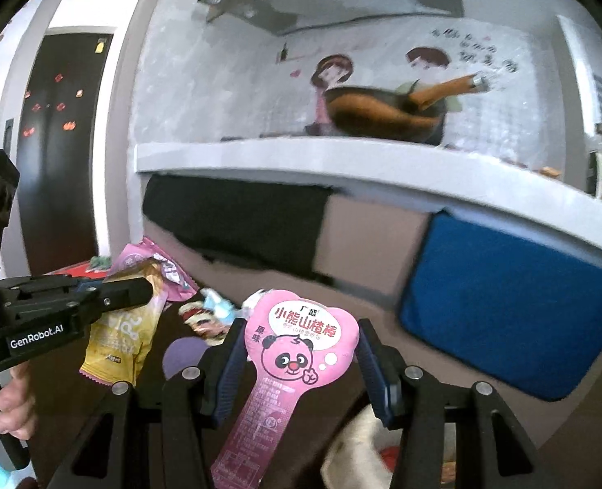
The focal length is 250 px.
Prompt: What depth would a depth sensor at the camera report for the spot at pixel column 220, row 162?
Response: 0.474 m.

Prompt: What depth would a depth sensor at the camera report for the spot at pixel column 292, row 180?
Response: 0.434 m.

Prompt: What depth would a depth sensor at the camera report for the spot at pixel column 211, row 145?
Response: 0.479 m.

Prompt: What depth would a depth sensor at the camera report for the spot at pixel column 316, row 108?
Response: 0.965 m.

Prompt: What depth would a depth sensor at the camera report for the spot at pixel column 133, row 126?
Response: 0.714 m.

